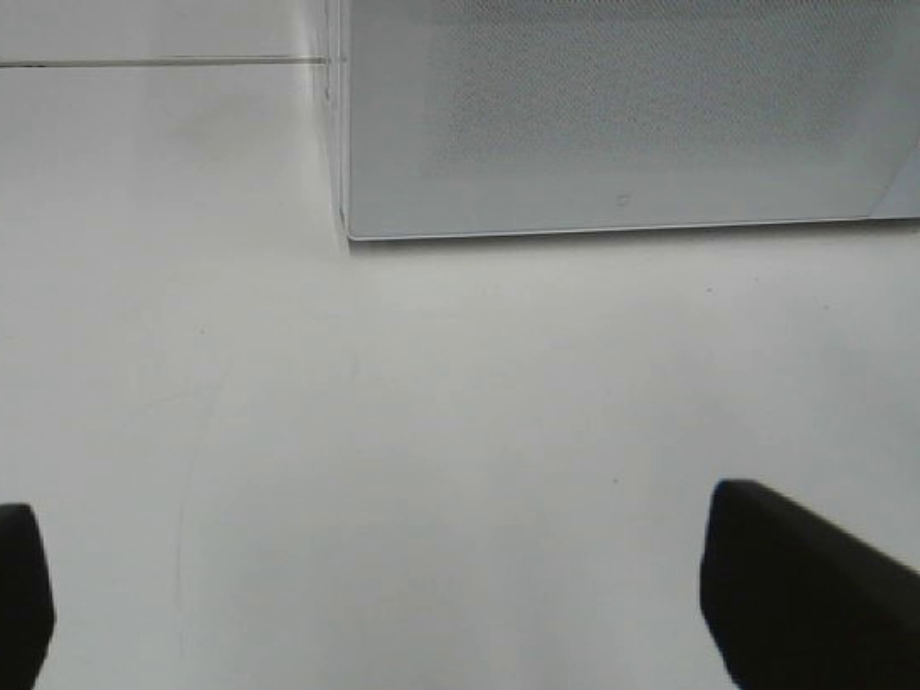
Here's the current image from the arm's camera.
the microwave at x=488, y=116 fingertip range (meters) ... 0.406
